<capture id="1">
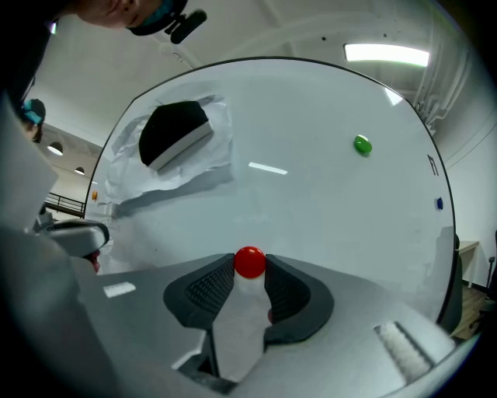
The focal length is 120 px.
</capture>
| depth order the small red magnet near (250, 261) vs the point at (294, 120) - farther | the point at (294, 120) |
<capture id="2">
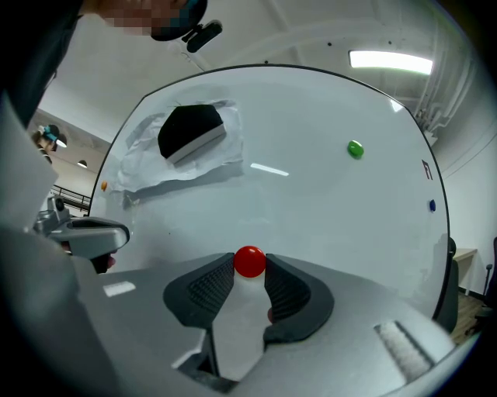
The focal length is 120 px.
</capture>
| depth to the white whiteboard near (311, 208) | 13.9 cm |
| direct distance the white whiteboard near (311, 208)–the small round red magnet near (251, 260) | 9.6 cm |
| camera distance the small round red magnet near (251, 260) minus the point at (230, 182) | -5.7 cm |
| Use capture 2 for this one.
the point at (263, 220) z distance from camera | 14.2 cm |
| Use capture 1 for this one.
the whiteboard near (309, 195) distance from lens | 12.0 cm |
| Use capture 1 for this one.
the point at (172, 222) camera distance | 13.1 cm |
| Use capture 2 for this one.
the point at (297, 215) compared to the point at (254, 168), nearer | the point at (297, 215) |
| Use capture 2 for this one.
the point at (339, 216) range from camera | 13.1 cm |
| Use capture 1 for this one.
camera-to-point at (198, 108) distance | 13.0 cm |
